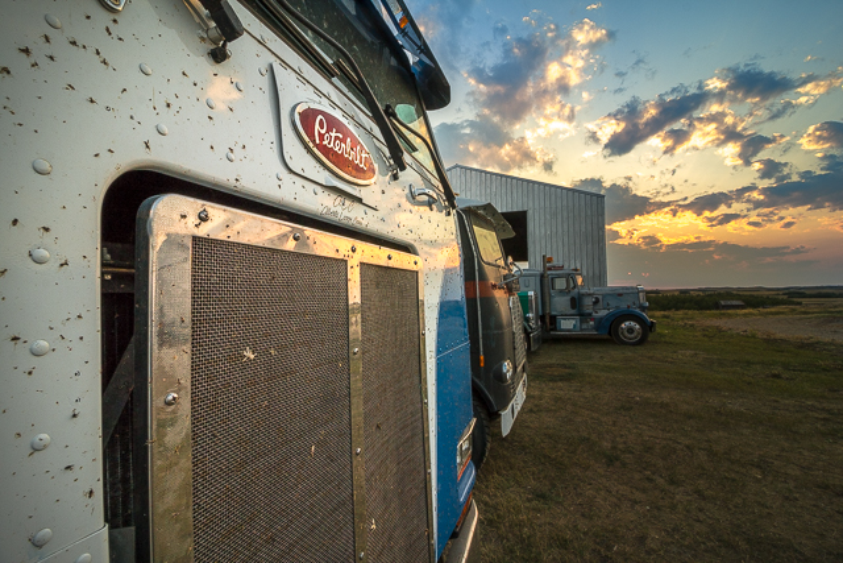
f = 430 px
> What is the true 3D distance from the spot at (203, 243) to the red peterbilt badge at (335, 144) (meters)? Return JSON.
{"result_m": 0.367}
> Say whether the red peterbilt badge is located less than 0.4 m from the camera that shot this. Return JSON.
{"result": false}
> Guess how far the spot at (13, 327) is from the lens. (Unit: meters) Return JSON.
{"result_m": 0.579}
